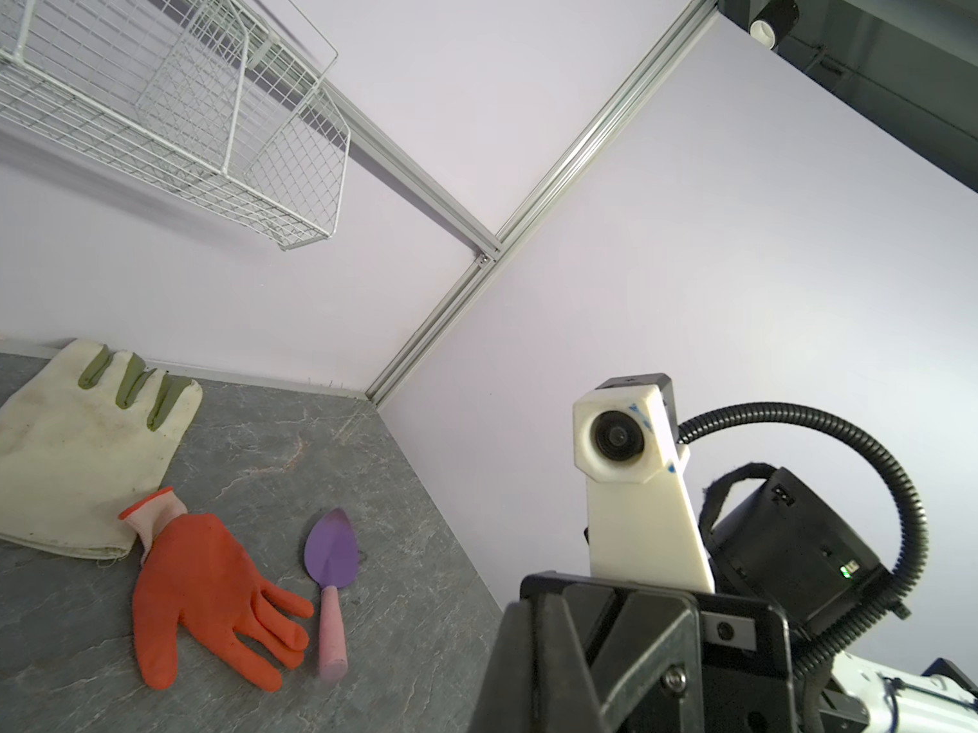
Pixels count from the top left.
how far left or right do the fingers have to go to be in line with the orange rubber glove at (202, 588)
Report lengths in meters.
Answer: That's 0.290 m left.
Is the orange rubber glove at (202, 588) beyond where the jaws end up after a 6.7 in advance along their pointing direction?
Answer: yes
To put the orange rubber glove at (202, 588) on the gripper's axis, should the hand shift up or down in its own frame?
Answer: Move down.
